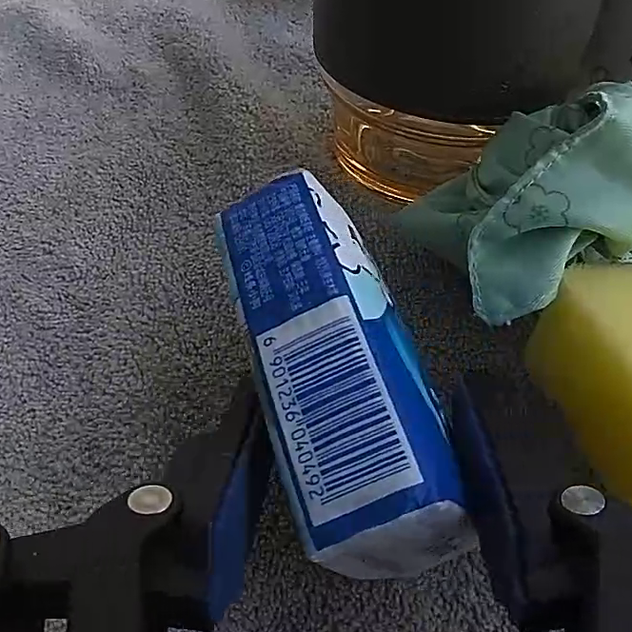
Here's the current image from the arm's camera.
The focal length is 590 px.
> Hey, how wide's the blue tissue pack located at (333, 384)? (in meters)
roughly 0.030 meters
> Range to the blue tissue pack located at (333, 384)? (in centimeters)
Roughly 9.8 centimeters.
